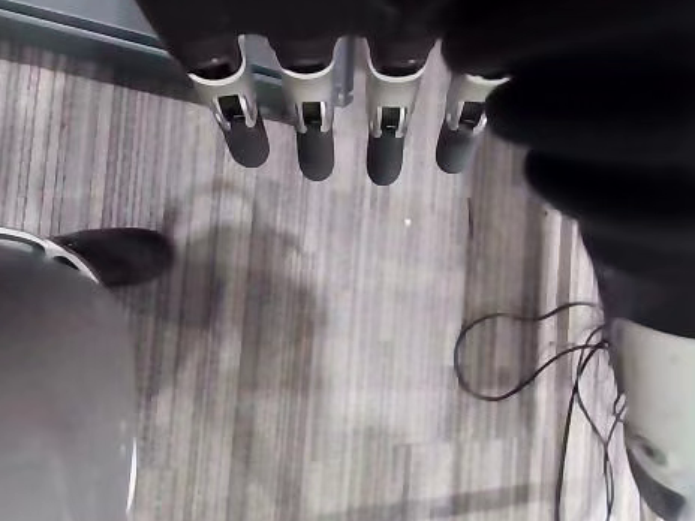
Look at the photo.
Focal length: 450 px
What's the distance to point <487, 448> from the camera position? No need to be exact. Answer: About 28 in from the camera.
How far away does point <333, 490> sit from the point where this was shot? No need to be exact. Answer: That's 25 in.
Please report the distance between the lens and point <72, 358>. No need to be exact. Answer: Depth: 7 in.
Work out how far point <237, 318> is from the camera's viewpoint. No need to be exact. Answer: Somewhere near 24 in.
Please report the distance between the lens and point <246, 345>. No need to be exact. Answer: It's about 24 in away.
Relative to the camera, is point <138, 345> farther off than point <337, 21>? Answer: Yes
